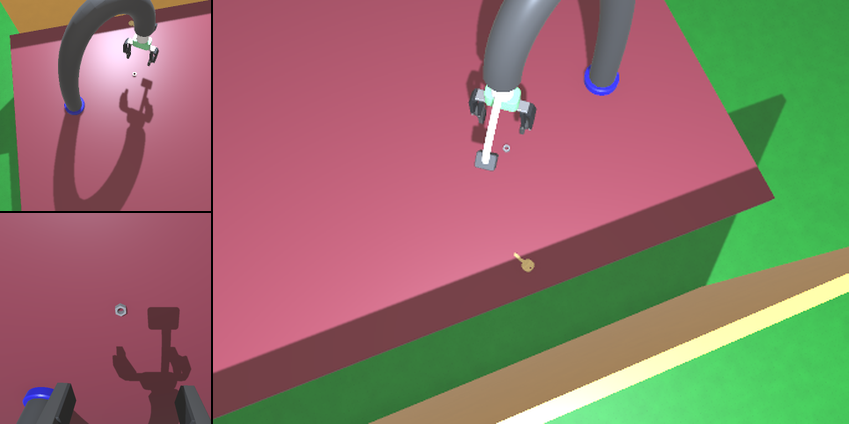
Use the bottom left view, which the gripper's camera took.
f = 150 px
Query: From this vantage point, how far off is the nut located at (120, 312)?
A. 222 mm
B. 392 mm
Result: A.
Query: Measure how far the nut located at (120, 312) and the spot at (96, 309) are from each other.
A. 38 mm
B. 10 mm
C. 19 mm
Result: A.
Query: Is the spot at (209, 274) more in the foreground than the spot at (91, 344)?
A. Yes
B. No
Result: A.
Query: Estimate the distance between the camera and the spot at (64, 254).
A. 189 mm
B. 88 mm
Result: A.
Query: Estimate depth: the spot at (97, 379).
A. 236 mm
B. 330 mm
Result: B.
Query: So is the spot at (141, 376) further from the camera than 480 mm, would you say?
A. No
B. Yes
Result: A.
